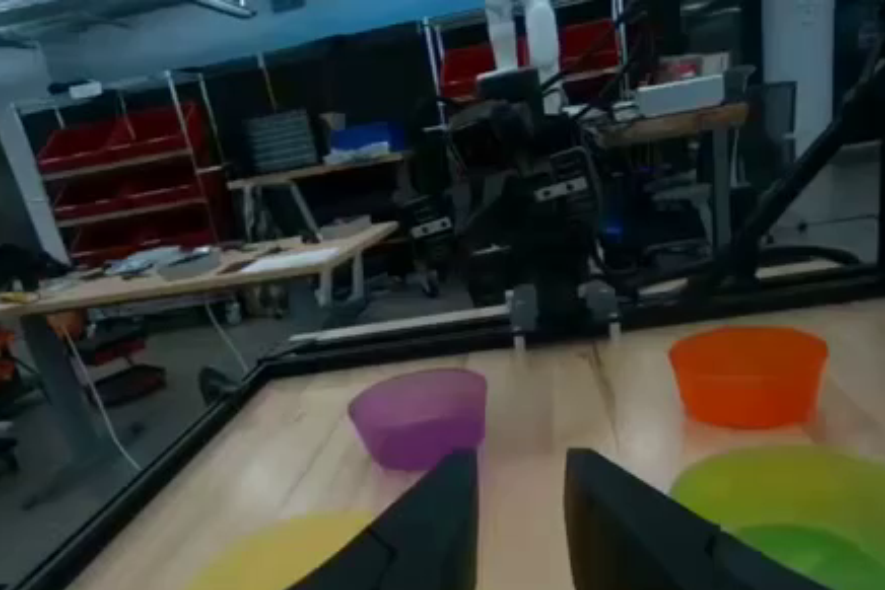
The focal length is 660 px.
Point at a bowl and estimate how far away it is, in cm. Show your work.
Pixel: (398, 432)
Endpoints: (352, 419), (484, 419)
Span in the image = 484 - 352 = 132 px
Physical span: about 11.4 cm
Depth = focal length * physical span / span in the image = 660 * 11.4 / 132 = 57.0 cm
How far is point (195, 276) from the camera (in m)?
2.205
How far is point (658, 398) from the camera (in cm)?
58.1
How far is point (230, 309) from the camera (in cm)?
480.5
